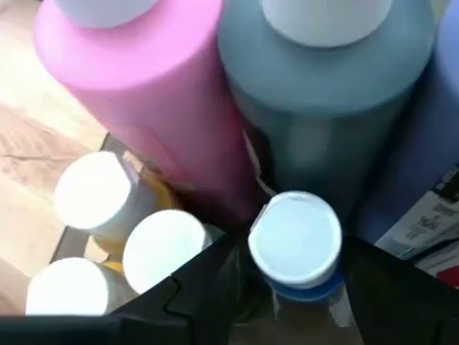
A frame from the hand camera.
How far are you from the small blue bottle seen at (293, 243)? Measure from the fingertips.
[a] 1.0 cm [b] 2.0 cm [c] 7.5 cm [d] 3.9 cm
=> b
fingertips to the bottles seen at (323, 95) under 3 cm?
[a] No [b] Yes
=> a
